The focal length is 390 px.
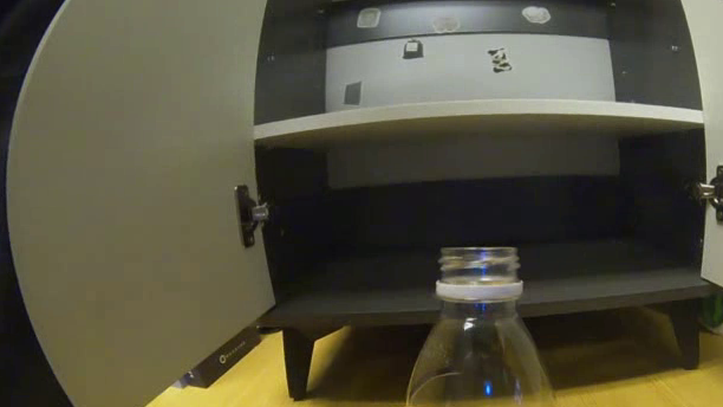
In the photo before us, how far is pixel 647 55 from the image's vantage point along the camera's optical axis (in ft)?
1.269

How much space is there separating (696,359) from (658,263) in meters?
0.151

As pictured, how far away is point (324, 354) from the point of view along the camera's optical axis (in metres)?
0.511

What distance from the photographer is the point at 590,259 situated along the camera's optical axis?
0.399 meters

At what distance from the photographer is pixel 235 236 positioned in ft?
1.070

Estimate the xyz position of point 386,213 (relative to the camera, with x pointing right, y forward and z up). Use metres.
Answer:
(0.040, 0.593, -0.018)

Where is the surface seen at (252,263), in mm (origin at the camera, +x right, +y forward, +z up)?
(-106, 346, -59)

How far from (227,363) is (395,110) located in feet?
1.494

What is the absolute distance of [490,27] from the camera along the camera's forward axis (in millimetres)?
565

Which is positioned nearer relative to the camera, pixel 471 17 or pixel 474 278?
pixel 474 278

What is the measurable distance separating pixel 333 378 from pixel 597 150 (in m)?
0.548

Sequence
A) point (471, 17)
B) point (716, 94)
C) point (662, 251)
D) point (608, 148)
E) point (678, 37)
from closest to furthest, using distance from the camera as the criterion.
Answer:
point (716, 94) → point (678, 37) → point (662, 251) → point (608, 148) → point (471, 17)

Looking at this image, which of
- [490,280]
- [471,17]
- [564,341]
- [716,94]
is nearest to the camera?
[490,280]

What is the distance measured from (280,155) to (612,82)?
55.0cm

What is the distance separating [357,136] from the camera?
1.445 ft

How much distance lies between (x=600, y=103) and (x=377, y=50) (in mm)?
426

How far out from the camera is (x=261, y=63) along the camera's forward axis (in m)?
0.395

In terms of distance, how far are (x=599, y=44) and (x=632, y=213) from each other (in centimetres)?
35.6

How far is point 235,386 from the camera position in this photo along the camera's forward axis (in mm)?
445

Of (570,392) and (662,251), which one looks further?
(662,251)

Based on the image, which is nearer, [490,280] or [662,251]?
[490,280]

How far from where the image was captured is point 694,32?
252 millimetres

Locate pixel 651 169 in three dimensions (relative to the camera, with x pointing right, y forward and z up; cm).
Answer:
(37.6, 39.5, 6.8)
